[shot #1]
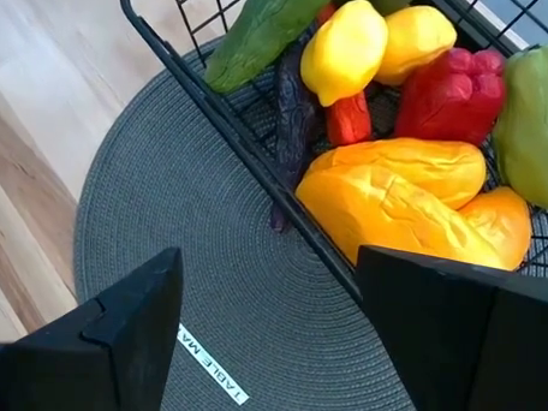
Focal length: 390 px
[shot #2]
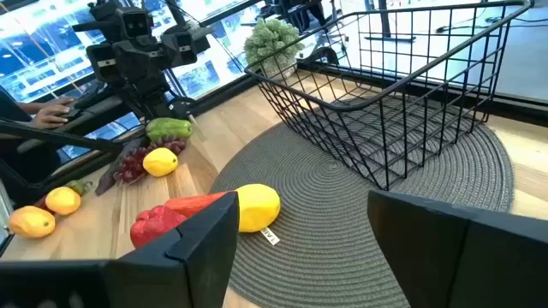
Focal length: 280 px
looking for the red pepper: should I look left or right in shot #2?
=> left
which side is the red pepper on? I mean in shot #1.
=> right
